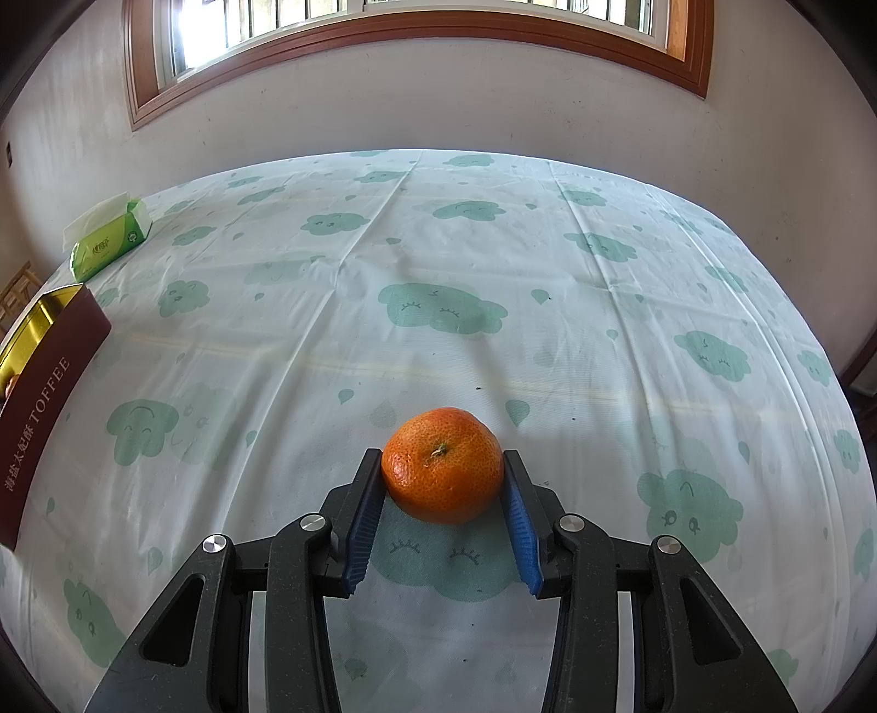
Can the hand, opened 2 cm, get around the orange at pixel <443, 459>? (yes/no) -> No.
Along the viewing direction, how far away is the orange at pixel <443, 459>? [centimetres] Leave out the unit. -> 9.8
